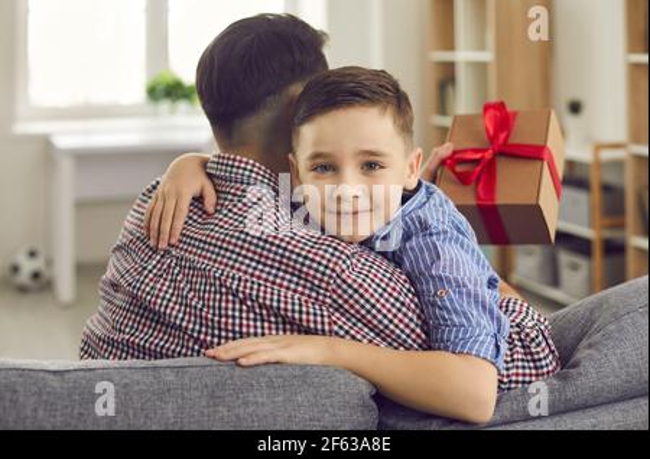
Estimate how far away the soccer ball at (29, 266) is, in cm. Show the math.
Opposite edges: (29, 246), (29, 291)
True size ≈ 19.5 cm
Size in the image = 291 - 246 = 45 px
Focal length ≈ 1050 px
Distance = focal length × true size / size in the image = 1050 × 19.5 / 45 = 455.0 cm
